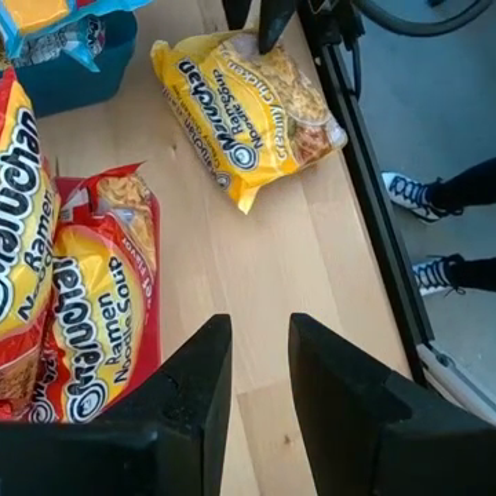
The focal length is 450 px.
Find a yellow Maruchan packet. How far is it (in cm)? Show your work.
Location: (256, 119)
Edges: (199, 36), (292, 172)
Span in pixels = √((292 - 199)² + (172 - 36)²) = 165 px
Physical span ≈ 13.0 cm
Distance = focal length × physical span / span in pixels = 450 × 13.0 / 165 = 35.5 cm
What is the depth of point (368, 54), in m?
1.542
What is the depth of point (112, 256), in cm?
21.0
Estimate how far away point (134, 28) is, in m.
0.287
